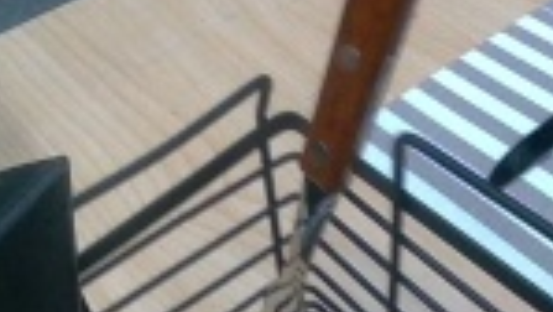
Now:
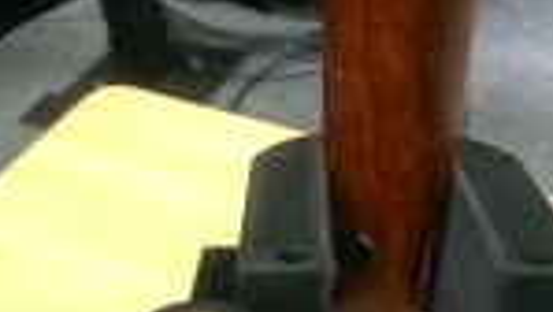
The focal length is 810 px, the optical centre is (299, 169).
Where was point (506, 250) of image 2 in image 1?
on the gripper
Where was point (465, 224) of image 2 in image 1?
on the gripper
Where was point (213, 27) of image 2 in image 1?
out of view
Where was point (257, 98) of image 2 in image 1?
out of view
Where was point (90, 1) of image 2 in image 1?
out of view
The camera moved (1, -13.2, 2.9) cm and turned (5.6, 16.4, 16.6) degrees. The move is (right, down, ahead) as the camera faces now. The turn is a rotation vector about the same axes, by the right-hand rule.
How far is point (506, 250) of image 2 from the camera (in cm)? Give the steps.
Same point in image 1: it moves with the camera, so can't triangulate
Depth ≈ 7.7 cm
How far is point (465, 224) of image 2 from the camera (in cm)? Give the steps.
Same point in image 1: it moves with the camera, so can't triangulate
Depth ≈ 8.7 cm
